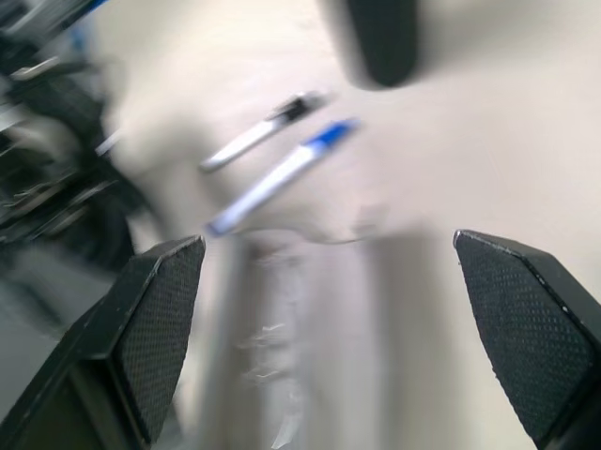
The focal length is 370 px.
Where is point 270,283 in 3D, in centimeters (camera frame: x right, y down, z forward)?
(-1.9, 4.0, 25.2)

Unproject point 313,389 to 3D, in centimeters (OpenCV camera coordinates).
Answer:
(0.8, 9.6, 21.4)

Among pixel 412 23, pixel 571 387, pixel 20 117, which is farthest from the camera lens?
pixel 412 23

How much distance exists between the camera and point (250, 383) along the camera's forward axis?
0.228 meters

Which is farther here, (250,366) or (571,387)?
(250,366)

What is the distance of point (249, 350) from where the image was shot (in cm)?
23.7

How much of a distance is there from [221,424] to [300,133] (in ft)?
0.712

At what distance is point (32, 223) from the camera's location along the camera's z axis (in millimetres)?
230

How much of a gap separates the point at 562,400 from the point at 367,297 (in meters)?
0.164

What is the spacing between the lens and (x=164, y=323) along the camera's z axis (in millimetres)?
75

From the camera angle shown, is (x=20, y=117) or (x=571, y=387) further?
(x=20, y=117)

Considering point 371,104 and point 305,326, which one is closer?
point 305,326

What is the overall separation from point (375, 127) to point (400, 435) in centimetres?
20.4

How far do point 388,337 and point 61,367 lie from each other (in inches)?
7.26

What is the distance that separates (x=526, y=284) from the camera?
0.072 metres

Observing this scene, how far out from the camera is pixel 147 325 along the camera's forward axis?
0.068 m

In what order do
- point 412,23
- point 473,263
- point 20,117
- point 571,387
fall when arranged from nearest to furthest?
point 571,387 → point 473,263 → point 20,117 → point 412,23

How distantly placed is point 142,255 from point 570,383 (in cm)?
8.3

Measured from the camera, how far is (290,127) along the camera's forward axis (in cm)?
31.1

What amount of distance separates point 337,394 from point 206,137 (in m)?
0.246

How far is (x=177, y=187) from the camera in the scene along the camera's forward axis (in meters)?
0.328

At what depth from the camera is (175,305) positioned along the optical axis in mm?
81

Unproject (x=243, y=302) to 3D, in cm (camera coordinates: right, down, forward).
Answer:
(-3.8, 5.3, 25.3)
